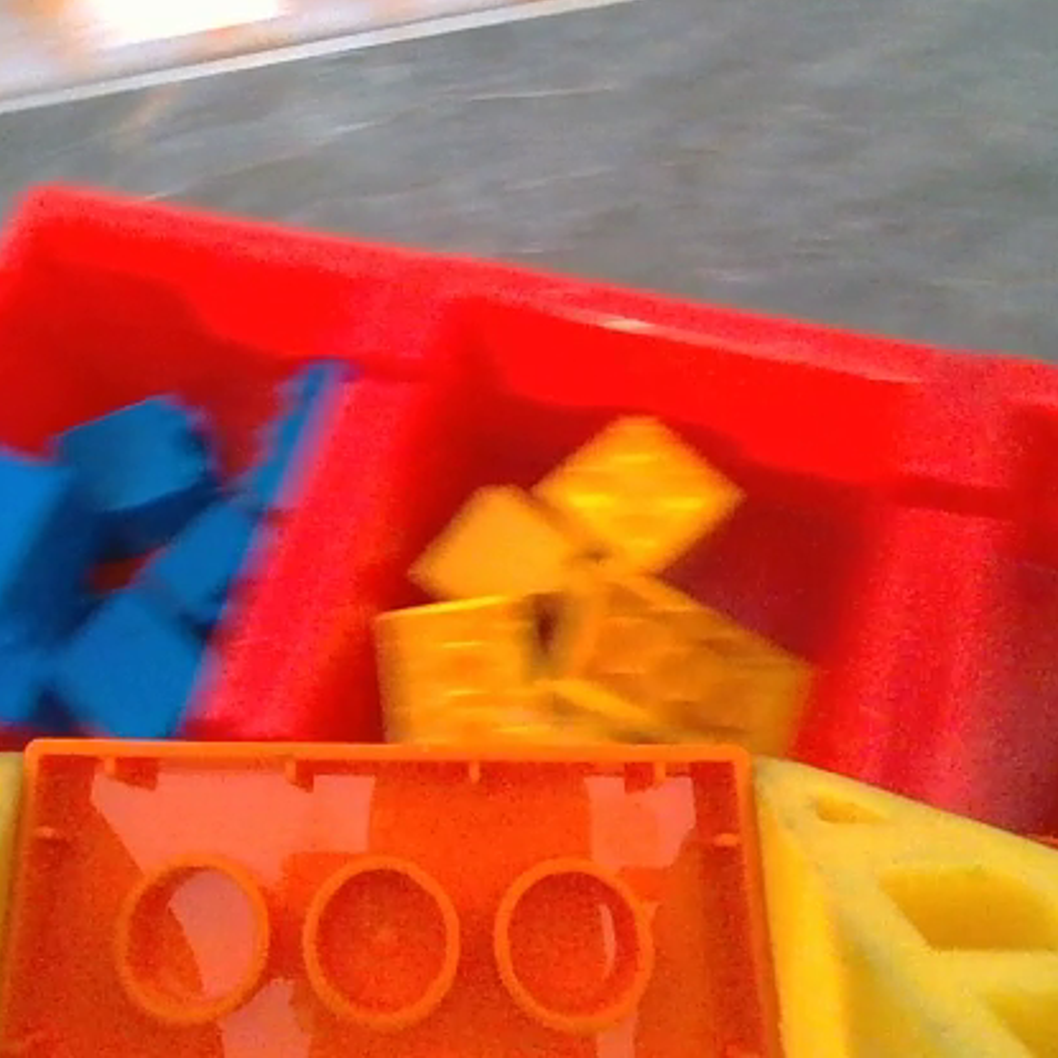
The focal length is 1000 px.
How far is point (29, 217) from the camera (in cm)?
27.4
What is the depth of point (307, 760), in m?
0.082
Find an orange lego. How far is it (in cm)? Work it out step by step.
Position in the image: (223, 898)
Edge pixels: (11, 898), (760, 898)
Size in the image = 760 - 11 = 749 px
Actual size ≈ 5.9 cm
Depth = focal length · actual size / size in the image = 1000 · 5.9 / 749 = 7.9 cm
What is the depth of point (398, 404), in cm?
22.8
